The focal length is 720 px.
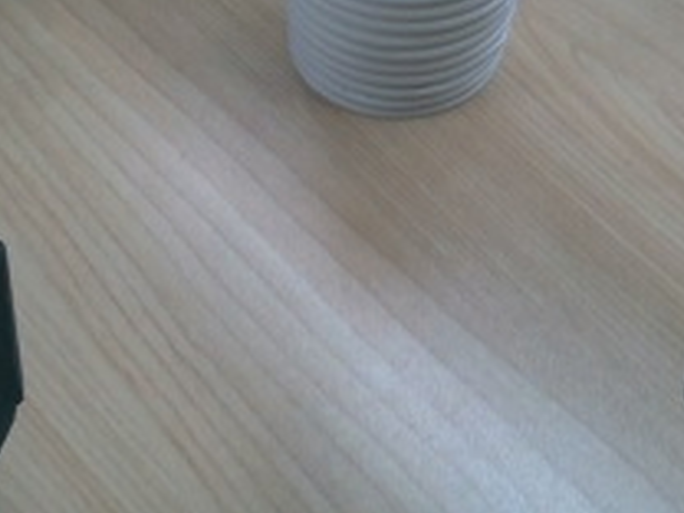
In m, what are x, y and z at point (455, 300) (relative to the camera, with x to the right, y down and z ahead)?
(0.030, 0.012, 0.198)

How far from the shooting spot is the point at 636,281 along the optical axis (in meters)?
0.201

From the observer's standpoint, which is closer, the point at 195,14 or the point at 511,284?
the point at 511,284

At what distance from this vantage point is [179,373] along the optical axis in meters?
0.188

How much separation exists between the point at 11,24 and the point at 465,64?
0.536ft

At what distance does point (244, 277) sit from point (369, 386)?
46mm

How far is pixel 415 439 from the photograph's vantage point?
18.0 centimetres

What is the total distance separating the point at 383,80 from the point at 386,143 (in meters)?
0.020

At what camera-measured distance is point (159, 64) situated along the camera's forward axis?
0.239 metres

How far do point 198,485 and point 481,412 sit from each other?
2.85 inches

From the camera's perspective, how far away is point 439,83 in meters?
0.215

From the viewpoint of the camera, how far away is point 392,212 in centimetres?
21.1

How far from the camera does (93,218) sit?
210mm

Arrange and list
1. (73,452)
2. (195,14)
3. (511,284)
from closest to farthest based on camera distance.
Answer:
(73,452) → (511,284) → (195,14)

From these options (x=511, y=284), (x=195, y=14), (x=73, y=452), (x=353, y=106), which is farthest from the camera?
(x=195, y=14)

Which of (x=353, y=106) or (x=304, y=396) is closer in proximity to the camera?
(x=304, y=396)

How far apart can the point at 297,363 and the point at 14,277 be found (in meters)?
0.086

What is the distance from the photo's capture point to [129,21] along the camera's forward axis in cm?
24.9

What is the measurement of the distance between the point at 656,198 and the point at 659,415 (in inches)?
2.54

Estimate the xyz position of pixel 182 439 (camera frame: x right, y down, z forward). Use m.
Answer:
(-0.040, 0.046, 0.180)

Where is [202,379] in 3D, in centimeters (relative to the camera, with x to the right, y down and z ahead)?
(-3.7, 3.2, 18.7)

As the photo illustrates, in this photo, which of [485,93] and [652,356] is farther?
[485,93]

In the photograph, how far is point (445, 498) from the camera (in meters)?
0.174
